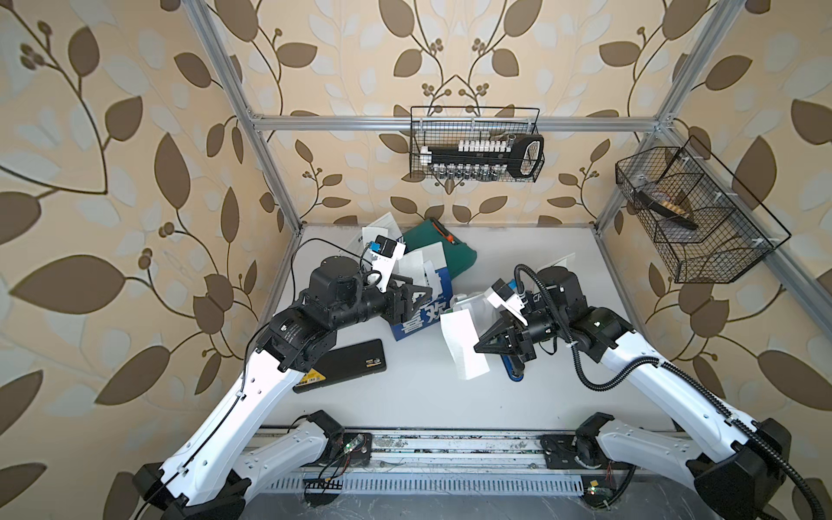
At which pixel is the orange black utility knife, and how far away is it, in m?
(435, 222), 1.102 m
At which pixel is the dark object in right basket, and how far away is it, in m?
(683, 221), 0.776 m
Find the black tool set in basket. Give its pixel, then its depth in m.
(521, 155), 0.856 m
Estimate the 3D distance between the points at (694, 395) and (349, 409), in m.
0.736
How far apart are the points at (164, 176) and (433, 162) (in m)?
0.599
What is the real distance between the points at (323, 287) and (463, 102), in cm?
70.7
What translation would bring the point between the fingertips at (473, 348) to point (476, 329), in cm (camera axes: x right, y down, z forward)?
0.5, -3.9, -0.8
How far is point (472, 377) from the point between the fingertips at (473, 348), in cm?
6.2
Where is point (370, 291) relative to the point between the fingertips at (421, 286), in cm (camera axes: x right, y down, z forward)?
-8.5, 0.1, -9.2
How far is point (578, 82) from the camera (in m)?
0.857
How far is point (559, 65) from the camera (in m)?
0.833
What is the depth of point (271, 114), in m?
0.937
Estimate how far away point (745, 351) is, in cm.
70.0
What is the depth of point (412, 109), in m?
0.877
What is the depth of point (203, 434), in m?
0.394
